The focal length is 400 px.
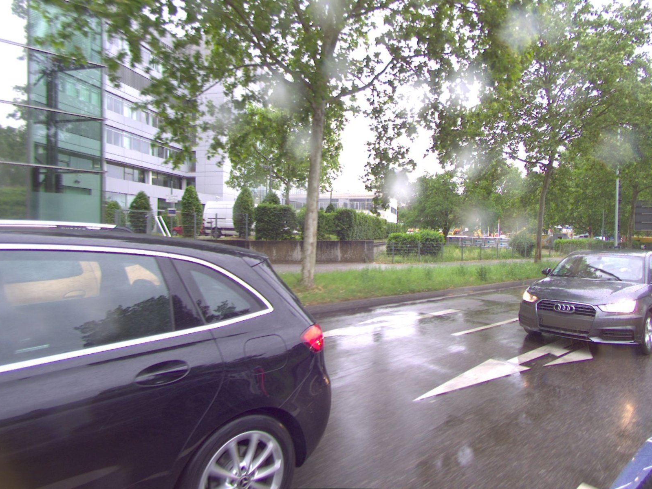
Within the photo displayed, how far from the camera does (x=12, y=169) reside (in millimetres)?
14100

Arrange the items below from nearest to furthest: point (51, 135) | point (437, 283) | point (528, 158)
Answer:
point (437, 283)
point (51, 135)
point (528, 158)

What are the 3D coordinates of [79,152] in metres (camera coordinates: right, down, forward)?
(-9.13, -3.29, 15.23)

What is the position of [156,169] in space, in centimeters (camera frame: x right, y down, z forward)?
(-2242, -962, 5424)

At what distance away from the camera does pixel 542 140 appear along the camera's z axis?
1938cm

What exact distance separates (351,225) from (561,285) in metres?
19.0

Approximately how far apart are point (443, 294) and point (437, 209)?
29.0m

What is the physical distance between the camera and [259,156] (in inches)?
1386

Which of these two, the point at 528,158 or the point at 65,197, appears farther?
the point at 528,158

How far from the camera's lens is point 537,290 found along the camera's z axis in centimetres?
619

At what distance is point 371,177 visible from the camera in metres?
14.2

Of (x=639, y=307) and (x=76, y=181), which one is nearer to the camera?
(x=639, y=307)

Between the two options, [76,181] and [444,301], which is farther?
[76,181]

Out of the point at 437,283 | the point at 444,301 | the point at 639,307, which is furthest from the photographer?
the point at 437,283

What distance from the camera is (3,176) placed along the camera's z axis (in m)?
13.9

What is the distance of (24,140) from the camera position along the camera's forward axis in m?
14.2

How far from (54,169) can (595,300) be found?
1681 cm

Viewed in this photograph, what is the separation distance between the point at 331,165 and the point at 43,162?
23.3m

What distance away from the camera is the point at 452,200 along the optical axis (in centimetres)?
4065

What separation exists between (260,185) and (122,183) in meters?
13.4

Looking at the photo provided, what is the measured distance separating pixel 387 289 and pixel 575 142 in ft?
54.8

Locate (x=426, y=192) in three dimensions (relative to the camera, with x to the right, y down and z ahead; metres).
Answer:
(10.62, -5.22, 42.20)

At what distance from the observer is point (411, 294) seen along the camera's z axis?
35.0 ft
